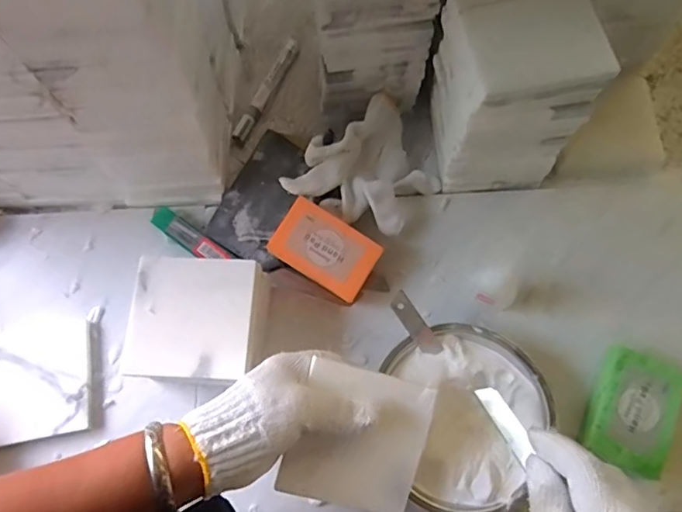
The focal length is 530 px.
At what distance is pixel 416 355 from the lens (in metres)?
0.464

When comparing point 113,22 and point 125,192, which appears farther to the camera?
point 125,192

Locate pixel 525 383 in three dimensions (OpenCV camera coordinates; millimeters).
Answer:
(157, 109, 451)

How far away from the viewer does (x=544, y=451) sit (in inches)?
13.91

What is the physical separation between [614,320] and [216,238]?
1.278 feet

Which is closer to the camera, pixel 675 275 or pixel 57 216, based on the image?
pixel 675 275

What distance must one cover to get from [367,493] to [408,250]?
0.233 meters

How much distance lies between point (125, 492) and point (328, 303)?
0.251 m

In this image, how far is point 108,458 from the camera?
12.85 inches

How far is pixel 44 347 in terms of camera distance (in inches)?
19.74

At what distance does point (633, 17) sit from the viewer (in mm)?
503

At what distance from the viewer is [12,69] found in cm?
38.0

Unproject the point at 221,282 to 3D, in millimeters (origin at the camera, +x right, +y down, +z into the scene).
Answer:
(-101, 23, 449)

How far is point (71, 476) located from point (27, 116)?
0.279 metres

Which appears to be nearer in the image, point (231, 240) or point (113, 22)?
point (113, 22)

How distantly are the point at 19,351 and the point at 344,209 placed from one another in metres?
0.334

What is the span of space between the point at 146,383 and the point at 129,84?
0.262m

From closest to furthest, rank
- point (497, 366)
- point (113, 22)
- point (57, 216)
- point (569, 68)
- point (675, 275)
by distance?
point (113, 22)
point (569, 68)
point (497, 366)
point (675, 275)
point (57, 216)

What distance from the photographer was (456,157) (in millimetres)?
483

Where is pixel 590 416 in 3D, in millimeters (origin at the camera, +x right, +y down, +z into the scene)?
(213, 137, 451)

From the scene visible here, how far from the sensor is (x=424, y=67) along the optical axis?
53.1 cm

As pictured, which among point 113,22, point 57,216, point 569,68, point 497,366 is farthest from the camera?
point 57,216

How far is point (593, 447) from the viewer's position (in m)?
0.437
